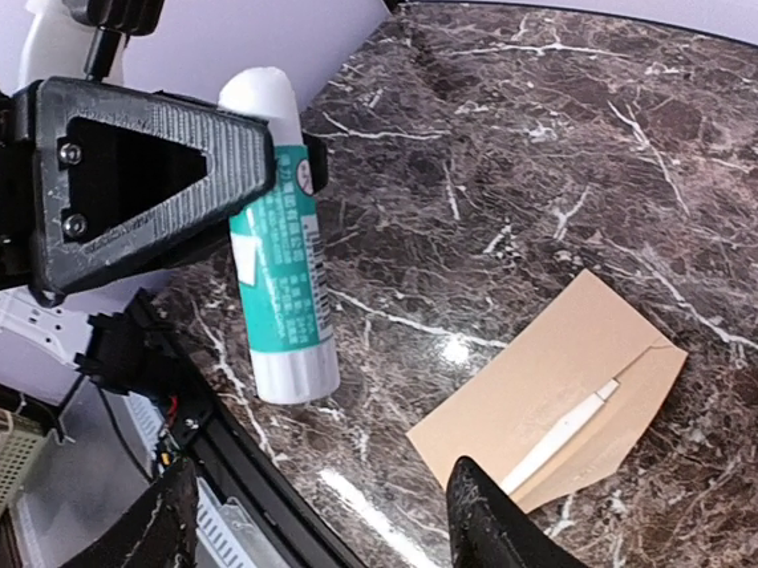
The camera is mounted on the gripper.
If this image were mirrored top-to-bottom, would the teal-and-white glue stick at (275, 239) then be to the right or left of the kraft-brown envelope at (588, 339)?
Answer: left
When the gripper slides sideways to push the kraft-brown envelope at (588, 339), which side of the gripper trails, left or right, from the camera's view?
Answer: left
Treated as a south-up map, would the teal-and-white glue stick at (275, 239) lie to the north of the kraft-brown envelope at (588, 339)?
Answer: no
